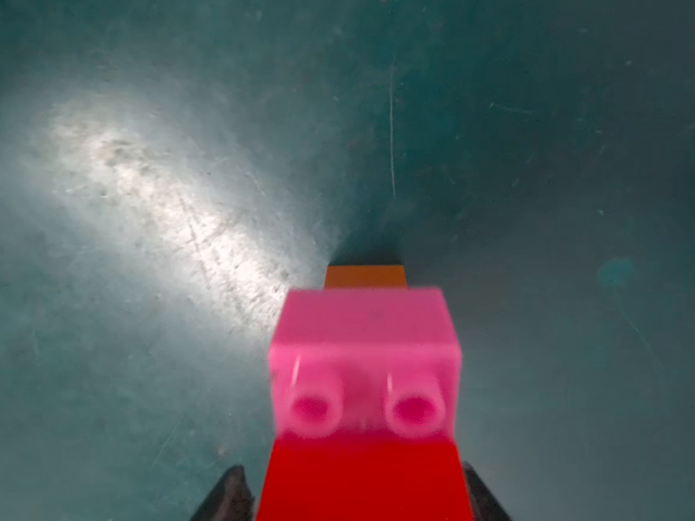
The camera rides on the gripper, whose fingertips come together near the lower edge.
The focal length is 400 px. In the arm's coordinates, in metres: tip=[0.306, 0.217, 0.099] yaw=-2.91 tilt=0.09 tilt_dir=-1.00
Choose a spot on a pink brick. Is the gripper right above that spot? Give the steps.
Pink brick: at (374, 371)
Spot straight below the gripper: (341, 309)
Gap right in the image: about 0.007 m
Gap up in the image: about 0.043 m, after correcting for the viewing angle (in raw pixels, the point is below the landing spot)
Image right, in the arm's axes = (cos(yaw), sin(yaw)) = (cos(-2.91), sin(-2.91)) = (-0.973, -0.230)
Image up, in the arm's axes = (-sin(yaw), cos(yaw)) = (0.230, -0.973)
Move = gap right * image right + gap up * image up = 0.007 * (-0.973, -0.230) + 0.043 * (0.230, -0.973) = (0.003, -0.043) m
Goal = tip + move = (0.306, 0.217) + (0.003, -0.043) = (0.309, 0.174) m
Length of the move = sqrt(0.003^2 + (-0.043)^2) = 0.043 m
Lined up (within 0.02 m)? 0.043 >= 0.02, so no
